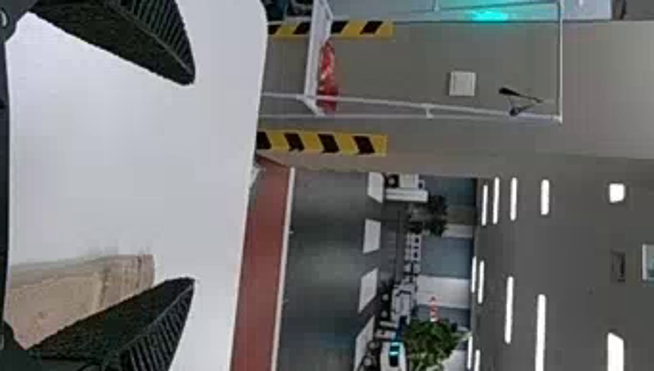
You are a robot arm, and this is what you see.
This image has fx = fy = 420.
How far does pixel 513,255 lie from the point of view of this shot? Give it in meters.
7.830 m
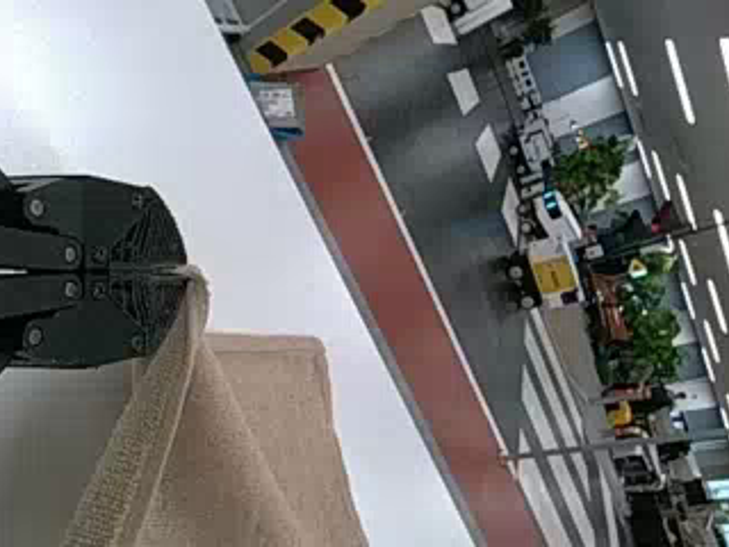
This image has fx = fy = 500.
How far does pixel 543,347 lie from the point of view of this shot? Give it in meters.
5.906 m
